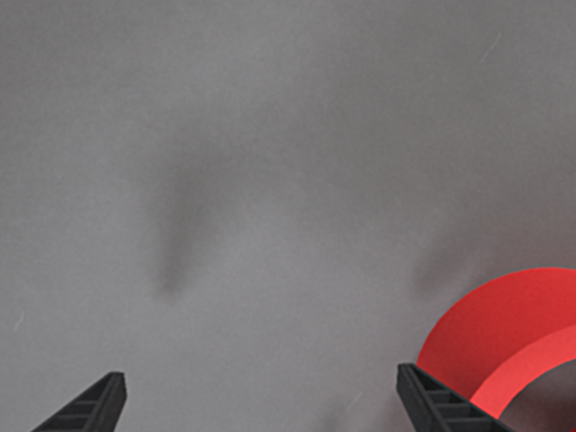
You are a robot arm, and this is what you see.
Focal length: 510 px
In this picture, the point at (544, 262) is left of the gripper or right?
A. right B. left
A. right
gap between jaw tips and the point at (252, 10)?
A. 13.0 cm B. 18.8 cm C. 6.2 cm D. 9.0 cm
A. 13.0 cm
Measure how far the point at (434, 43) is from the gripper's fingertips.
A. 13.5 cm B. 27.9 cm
A. 13.5 cm
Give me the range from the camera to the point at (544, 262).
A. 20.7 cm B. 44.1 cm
A. 20.7 cm
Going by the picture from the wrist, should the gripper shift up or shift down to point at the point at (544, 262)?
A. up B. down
A. up
